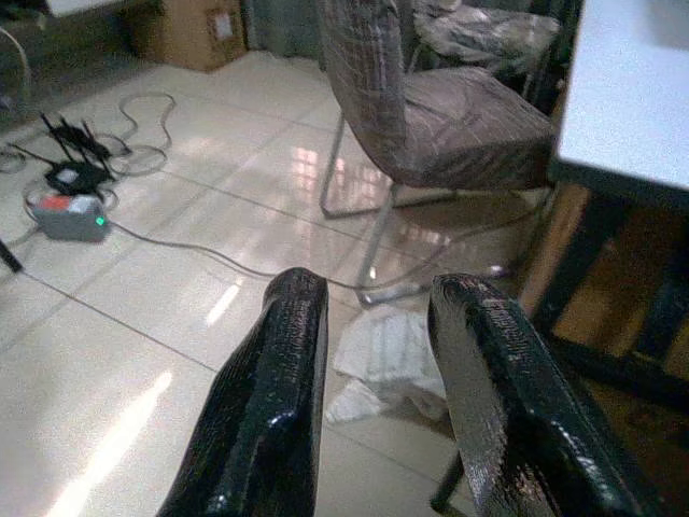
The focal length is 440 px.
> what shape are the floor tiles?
Rectangular
> Let me know the depth of the spot at [411, 123].
Roughly 0.875 m.
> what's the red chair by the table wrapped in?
It's greyish-brown, not red; looks like clear plastic
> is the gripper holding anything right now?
No, nothing between the fingers
> Is it the case that the spot at [163, 250] is closer to the camera than the spot located at [393, 361]? Reply YES or NO.
NO.
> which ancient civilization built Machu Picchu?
The Inca
